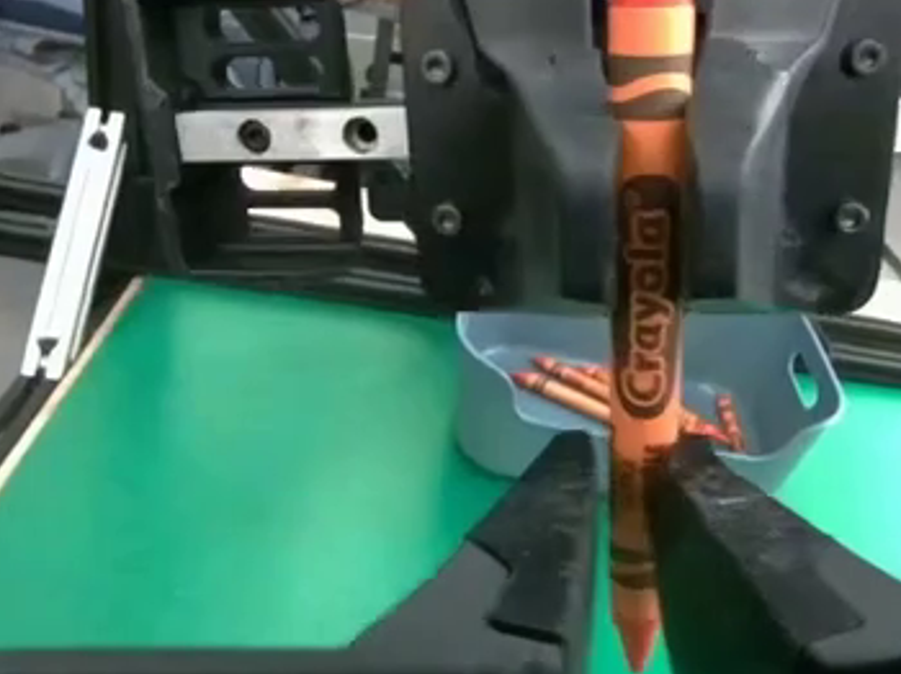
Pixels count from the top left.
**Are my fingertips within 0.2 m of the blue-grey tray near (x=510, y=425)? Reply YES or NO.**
NO.

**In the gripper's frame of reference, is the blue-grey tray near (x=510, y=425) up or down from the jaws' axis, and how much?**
0.130 m down.

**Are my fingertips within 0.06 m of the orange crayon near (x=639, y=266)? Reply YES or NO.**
YES.

